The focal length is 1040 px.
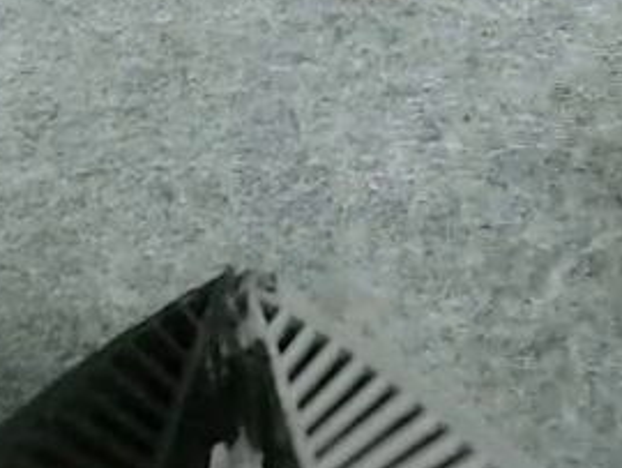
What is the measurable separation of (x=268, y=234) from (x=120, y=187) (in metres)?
0.038

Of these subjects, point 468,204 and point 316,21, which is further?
point 316,21

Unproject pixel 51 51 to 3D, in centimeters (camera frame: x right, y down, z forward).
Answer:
(-7.0, -4.9, 27.8)

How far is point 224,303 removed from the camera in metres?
0.125

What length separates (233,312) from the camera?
125mm

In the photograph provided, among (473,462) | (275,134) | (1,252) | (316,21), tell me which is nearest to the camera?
(473,462)

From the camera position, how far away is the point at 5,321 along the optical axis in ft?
0.733

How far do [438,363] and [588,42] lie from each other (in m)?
0.112

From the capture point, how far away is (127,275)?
23.1 cm

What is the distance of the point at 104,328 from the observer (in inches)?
8.74

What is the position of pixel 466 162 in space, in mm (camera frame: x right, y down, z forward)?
(38, -17, 252)

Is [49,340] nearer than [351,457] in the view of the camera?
No

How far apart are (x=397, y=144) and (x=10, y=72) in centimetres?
10.5

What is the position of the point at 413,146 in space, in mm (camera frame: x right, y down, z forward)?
(25, -22, 255)

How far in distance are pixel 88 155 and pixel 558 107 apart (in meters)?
0.119

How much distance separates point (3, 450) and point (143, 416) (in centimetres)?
1.4

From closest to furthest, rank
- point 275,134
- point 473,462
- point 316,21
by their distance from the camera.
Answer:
point 473,462, point 275,134, point 316,21

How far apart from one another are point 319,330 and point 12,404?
0.371 ft

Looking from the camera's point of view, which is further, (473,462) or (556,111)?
(556,111)

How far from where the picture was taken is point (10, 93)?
0.267m

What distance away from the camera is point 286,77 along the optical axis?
0.272 metres

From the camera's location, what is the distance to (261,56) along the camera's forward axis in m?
0.277

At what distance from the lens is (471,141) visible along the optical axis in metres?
0.256
